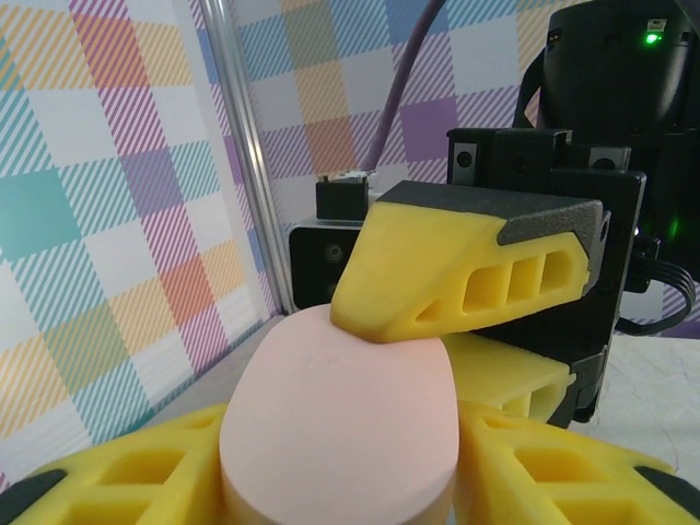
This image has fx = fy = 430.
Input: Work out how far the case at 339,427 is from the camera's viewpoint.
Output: 66 mm
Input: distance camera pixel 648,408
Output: 441 mm
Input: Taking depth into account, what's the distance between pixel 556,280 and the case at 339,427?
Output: 70 mm
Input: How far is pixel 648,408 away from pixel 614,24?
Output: 423 mm
